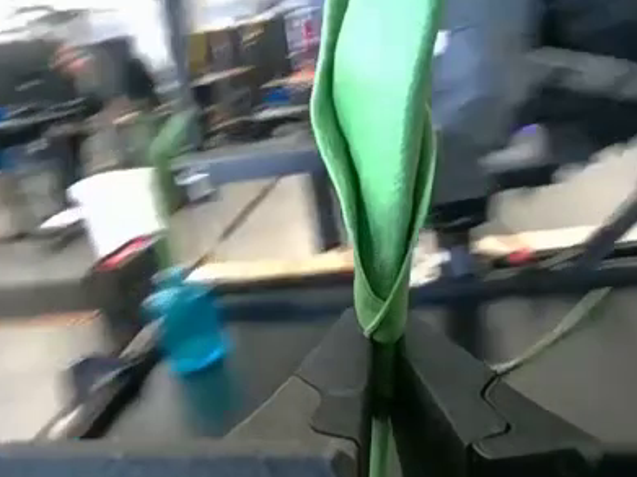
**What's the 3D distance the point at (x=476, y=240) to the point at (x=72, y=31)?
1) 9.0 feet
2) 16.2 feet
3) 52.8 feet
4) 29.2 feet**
2

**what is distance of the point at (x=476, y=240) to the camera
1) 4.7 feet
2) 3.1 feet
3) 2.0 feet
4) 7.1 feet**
3

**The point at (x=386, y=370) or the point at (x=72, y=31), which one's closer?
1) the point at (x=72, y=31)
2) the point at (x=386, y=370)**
2

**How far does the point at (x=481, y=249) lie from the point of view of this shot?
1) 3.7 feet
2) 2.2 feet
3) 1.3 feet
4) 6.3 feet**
2

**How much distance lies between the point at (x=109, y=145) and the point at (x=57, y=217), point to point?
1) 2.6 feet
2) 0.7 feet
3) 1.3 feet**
1

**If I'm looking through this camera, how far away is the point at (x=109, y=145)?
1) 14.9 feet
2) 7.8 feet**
1

